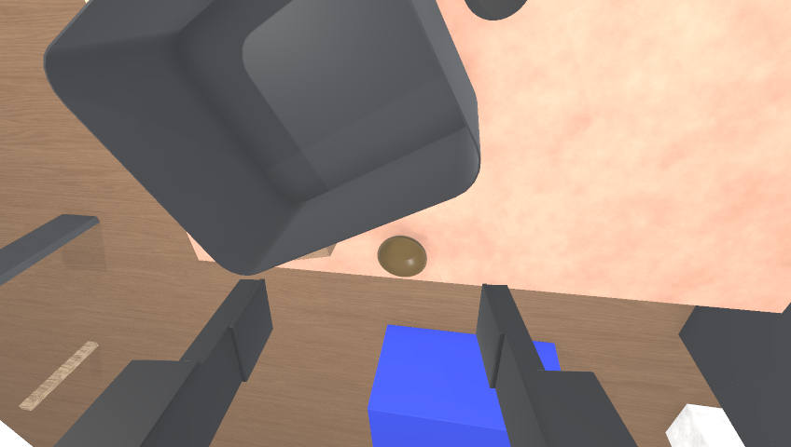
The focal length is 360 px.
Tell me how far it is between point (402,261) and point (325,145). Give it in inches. approx. 10 inches
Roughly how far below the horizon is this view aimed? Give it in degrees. approx. 55°
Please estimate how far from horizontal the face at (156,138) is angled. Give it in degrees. approx. 90°
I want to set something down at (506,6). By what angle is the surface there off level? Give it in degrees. approx. 58°
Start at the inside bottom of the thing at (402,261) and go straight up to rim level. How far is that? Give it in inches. approx. 1 inch
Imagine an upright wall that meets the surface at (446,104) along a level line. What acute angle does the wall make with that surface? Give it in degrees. approx. 90°
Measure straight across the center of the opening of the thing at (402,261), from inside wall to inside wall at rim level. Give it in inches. approx. 3 inches
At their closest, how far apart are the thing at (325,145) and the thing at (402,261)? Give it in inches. approx. 5 inches
